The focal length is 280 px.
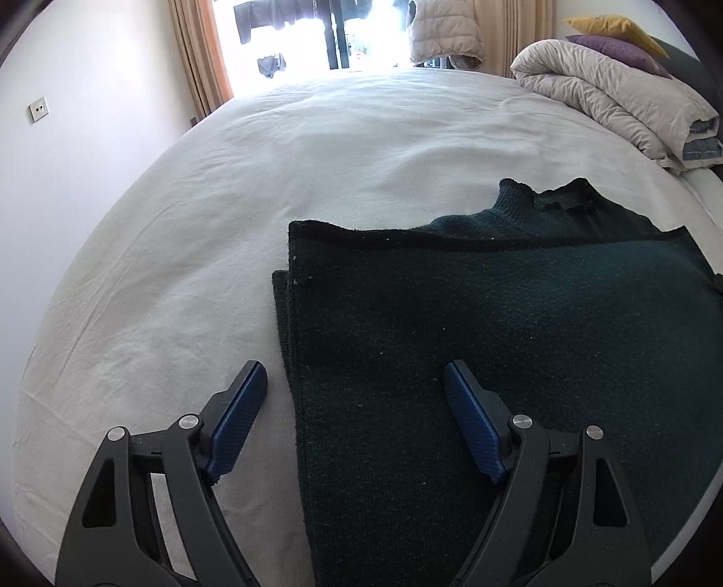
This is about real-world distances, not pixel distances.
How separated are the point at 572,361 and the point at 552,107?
87.3cm

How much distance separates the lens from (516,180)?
0.784 ft

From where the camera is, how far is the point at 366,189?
0.23 m

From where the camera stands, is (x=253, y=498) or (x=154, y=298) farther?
(x=154, y=298)

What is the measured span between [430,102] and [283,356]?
1.791 ft

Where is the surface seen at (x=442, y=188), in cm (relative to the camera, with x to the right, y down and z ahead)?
(7.9, -9.0, 22.9)

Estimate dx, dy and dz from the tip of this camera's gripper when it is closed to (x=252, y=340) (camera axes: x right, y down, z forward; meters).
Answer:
(-0.054, -0.007, 0.012)

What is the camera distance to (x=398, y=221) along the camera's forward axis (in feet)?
0.66

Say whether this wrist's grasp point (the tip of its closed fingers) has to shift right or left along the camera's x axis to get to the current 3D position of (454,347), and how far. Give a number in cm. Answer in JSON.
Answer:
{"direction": "right", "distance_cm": 4.4}

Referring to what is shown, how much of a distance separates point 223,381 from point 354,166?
0.23 m

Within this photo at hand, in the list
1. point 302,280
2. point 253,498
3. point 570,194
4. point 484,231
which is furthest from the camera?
point 570,194

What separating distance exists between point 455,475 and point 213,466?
0.266ft

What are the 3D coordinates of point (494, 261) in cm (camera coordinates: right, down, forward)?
(8.1, -1.6, 14.6)

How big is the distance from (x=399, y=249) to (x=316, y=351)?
7.2 centimetres

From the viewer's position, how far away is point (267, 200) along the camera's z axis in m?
0.23

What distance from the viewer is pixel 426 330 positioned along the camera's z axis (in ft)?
0.39

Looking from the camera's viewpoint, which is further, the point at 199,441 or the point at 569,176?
the point at 569,176

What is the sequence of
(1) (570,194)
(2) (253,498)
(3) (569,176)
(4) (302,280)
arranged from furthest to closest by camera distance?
(3) (569,176)
(1) (570,194)
(4) (302,280)
(2) (253,498)

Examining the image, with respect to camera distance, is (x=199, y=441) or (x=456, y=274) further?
(x=456, y=274)

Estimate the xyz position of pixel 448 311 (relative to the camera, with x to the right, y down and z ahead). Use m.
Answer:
(0.045, 0.010, 0.125)

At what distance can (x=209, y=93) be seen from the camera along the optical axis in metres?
1.46

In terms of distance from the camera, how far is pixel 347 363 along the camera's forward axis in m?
0.11

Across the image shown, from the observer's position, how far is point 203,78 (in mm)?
1359

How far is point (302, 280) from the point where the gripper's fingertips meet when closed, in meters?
0.05

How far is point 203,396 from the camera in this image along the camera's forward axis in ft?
0.40

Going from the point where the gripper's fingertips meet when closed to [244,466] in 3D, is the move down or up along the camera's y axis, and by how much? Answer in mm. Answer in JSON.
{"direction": "down", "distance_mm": 43}

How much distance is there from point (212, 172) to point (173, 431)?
317mm
